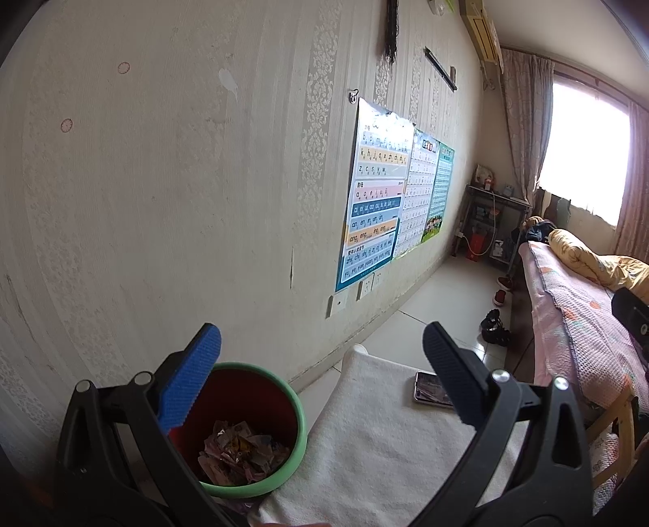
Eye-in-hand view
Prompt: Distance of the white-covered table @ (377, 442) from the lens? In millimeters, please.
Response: about 303 millimeters

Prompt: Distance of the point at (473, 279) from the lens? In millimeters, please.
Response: about 1866 millimeters

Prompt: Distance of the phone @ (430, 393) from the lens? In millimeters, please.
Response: about 384 millimeters

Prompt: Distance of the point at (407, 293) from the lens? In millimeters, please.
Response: about 1468 millimeters

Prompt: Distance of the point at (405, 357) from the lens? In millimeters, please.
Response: about 1063 millimeters

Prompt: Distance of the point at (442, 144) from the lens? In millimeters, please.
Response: about 1169 millimeters

